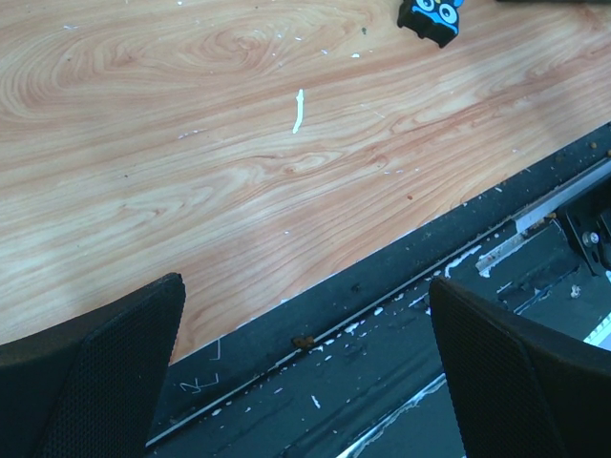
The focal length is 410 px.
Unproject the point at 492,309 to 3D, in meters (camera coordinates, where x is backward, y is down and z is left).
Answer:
(-0.108, 0.021, -0.049)

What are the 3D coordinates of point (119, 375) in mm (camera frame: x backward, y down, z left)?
(-100, 36, 46)

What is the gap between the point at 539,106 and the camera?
38.4 centimetres

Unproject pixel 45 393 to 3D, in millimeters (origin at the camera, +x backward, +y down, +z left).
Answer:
(-72, 29, 46)

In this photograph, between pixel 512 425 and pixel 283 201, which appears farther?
pixel 283 201

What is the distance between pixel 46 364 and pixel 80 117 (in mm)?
195

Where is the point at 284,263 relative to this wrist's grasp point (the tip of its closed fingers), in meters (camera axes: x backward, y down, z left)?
(-0.109, 0.002, 0.013)

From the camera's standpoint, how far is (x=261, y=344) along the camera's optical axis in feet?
0.804

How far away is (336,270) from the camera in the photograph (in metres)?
0.271

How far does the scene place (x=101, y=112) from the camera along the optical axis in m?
0.234

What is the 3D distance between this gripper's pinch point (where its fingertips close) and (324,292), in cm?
12.0

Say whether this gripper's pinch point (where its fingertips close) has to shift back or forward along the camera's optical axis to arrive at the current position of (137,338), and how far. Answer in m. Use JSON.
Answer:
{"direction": "back", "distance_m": 0.038}

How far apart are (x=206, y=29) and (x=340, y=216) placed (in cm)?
15.1

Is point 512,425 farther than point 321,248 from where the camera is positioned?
No

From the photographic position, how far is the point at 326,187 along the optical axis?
28.0 centimetres

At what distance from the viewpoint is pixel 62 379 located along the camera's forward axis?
7.7 cm

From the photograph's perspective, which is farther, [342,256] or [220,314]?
[342,256]

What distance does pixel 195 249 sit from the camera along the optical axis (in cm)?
23.9

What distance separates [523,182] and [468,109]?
0.083 metres

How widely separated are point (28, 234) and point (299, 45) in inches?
8.25

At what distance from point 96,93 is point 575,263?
39.3 centimetres

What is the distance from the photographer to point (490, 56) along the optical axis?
0.370m

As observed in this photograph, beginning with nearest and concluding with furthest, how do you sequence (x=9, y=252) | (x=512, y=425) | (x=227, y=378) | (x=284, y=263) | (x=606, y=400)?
(x=606, y=400) < (x=512, y=425) < (x=9, y=252) < (x=227, y=378) < (x=284, y=263)

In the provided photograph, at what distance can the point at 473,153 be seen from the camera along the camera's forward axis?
0.339m

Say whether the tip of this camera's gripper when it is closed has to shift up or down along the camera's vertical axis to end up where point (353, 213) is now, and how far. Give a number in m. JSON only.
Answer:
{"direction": "up", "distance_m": 0.031}

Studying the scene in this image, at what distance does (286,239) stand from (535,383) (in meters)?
0.192

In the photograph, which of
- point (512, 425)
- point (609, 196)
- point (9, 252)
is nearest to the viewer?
point (512, 425)
